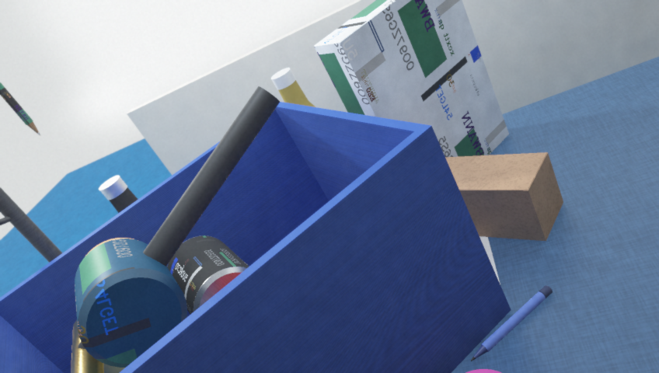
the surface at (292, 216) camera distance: 69.9 cm
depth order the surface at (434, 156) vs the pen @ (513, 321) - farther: the pen @ (513, 321)
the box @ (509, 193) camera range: 54.6 cm
